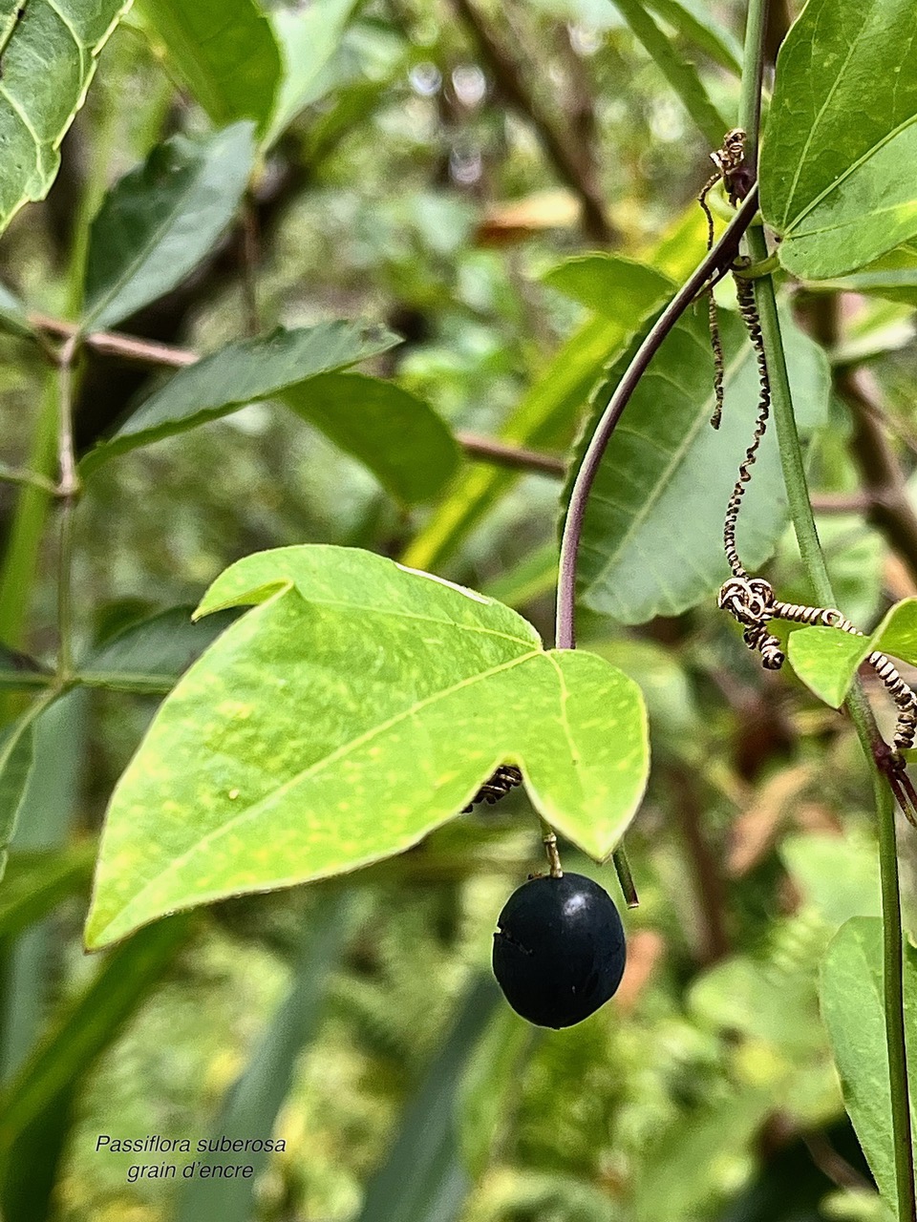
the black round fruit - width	1.0 cm.
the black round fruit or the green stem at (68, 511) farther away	The green stem.
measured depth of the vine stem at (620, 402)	11.9 cm.
